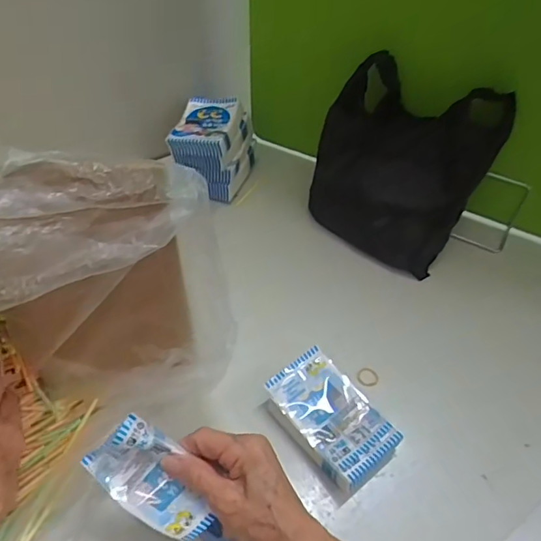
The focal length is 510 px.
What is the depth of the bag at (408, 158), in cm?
60.1
